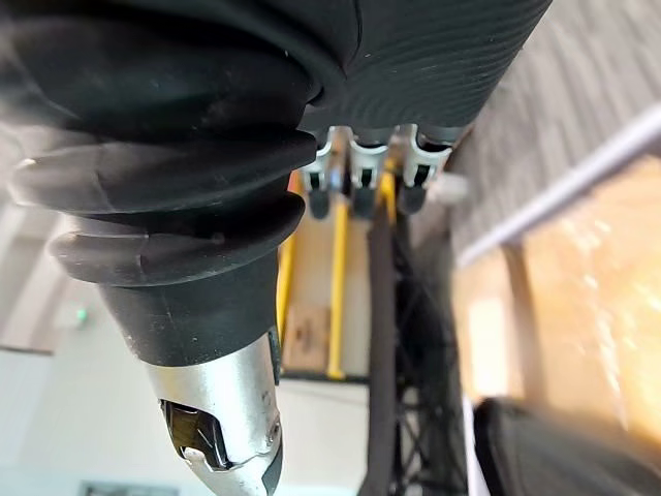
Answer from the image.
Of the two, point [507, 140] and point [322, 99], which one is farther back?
Point [507, 140]
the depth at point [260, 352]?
Approx. 84 mm
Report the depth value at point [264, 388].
Approx. 90 mm
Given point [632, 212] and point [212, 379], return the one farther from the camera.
Point [632, 212]
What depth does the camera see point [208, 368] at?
Approx. 77 mm
